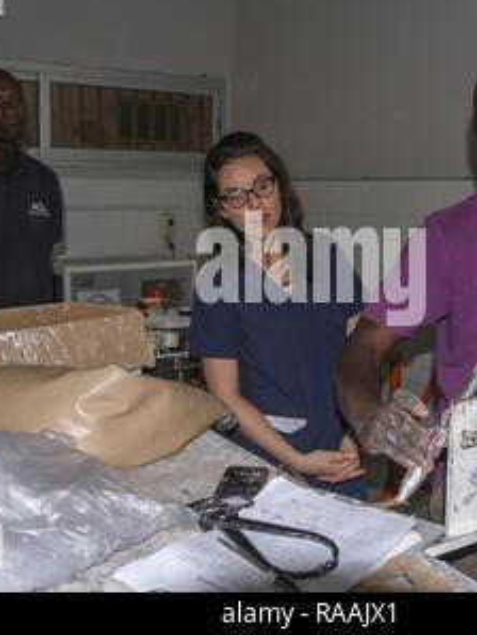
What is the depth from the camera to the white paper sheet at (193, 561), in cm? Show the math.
Edges: (111, 577), (273, 577)
True size across the view ≈ 17.4 cm
Apparent size = 273 − 111 = 162 px
Focal length ≈ 800 px
Distance from the camera = focal length × true size / apparent size = 800 × 17.4 / 162 = 85.9 cm
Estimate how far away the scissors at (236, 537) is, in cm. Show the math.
Edges: (189, 506), (337, 567)
True size across the view ≈ 18.8 cm
Apparent size = √((337 − 189)² + (567 − 506)²) = 160 px
Distance from the camera = focal length × true size / apparent size = 800 × 18.8 / 160 = 94.0 cm
